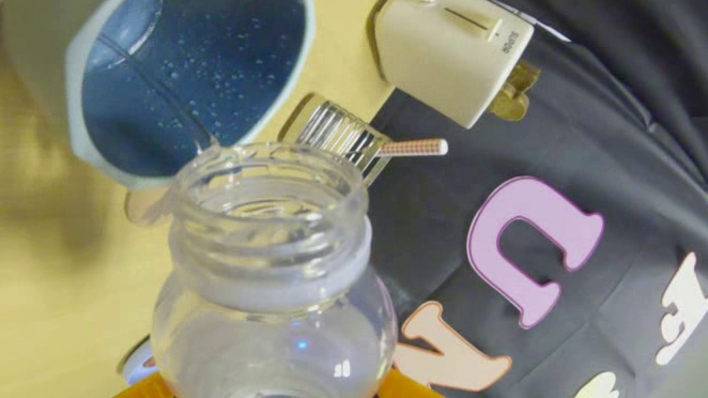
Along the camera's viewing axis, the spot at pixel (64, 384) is 29.2 centimetres out.
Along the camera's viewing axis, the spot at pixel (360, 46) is 41.1 centimetres out.
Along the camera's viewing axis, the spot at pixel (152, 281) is 36.2 centimetres out.
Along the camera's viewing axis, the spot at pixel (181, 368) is 7.7 centimetres out.
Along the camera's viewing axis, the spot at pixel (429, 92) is 47.2 centimetres out.
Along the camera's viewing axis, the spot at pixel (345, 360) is 8.3 centimetres out.
